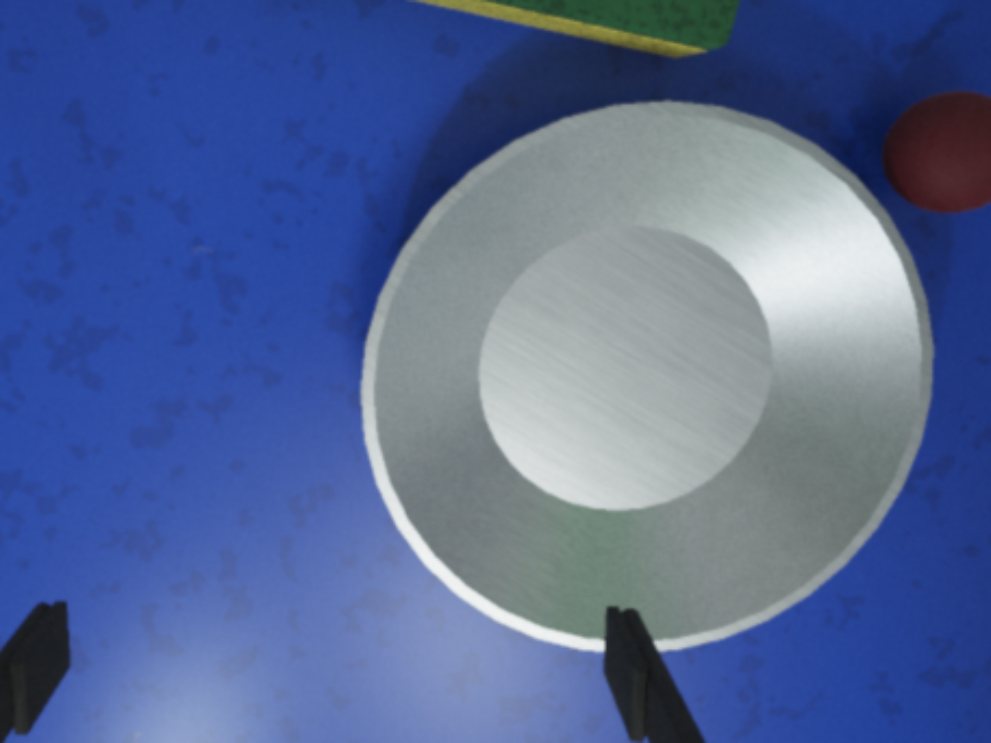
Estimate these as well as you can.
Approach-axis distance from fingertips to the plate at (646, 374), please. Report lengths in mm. 90 mm
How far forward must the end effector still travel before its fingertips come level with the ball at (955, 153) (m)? 0.066 m
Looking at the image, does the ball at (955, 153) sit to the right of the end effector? Yes
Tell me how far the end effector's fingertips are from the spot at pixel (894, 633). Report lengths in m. 0.196 m
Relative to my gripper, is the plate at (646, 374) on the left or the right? Right
